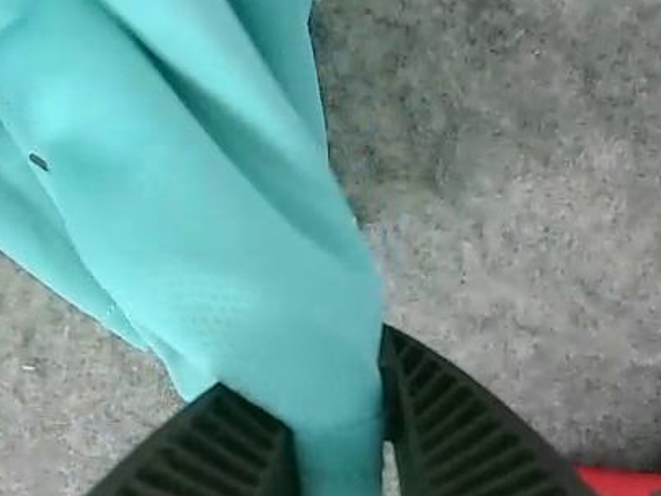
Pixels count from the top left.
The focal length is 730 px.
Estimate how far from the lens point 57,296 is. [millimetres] 239 mm
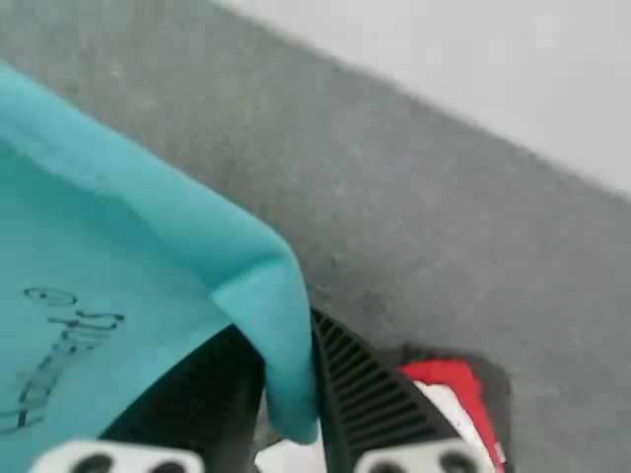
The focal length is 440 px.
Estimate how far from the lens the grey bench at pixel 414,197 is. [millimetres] 452 mm
